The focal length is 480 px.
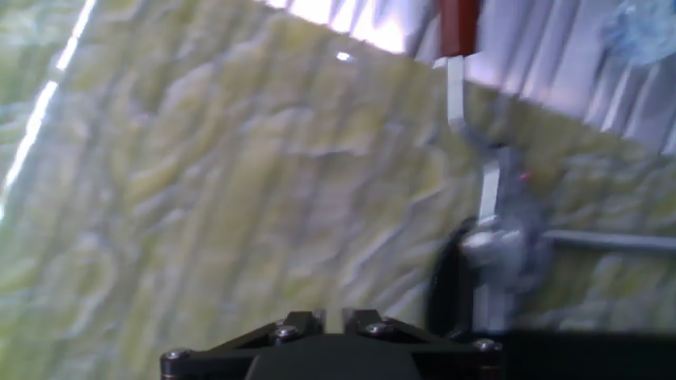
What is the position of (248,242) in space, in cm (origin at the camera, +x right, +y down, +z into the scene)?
(-8.1, 5.0, 41.7)

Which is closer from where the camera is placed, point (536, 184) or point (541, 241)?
point (541, 241)

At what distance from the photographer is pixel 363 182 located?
1.372ft

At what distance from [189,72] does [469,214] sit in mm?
274

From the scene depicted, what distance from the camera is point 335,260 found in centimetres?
41.7

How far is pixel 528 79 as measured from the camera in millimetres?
423

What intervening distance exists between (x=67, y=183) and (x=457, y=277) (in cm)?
34.5

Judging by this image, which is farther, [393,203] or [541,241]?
[393,203]

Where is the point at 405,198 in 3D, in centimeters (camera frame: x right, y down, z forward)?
(5.6, 1.2, 41.8)

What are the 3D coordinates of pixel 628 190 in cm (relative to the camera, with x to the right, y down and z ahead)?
(25.3, 0.4, 42.1)

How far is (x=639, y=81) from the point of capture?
1.393 ft

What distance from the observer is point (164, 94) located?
0.416 meters

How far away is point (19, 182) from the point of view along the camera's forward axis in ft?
1.361

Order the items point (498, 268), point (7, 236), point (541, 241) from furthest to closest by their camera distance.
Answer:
1. point (7, 236)
2. point (498, 268)
3. point (541, 241)

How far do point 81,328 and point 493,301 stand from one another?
0.350m

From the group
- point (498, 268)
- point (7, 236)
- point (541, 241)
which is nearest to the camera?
point (541, 241)

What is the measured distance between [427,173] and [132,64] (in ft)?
0.897

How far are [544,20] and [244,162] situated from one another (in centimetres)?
29.2

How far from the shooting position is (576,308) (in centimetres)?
41.9

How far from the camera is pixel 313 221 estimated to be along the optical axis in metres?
0.417

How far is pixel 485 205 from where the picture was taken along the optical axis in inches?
14.29

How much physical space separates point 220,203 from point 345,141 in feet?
0.401
